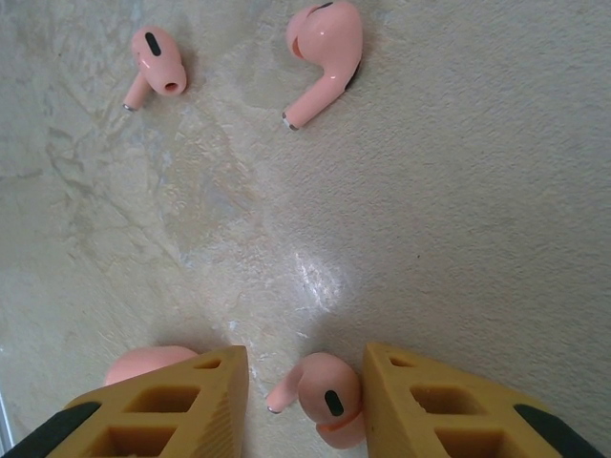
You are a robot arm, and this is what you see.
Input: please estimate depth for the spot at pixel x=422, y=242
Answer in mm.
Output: 88 millimeters
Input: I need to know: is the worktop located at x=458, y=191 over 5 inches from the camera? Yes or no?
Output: no
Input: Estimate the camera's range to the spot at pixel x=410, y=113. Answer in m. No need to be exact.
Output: 0.09 meters
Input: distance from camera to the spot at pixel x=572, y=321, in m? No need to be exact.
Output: 0.07 meters
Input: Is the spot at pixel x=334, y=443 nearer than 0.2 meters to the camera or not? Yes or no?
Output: yes
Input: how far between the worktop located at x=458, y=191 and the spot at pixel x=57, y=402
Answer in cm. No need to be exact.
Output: 21 centimeters
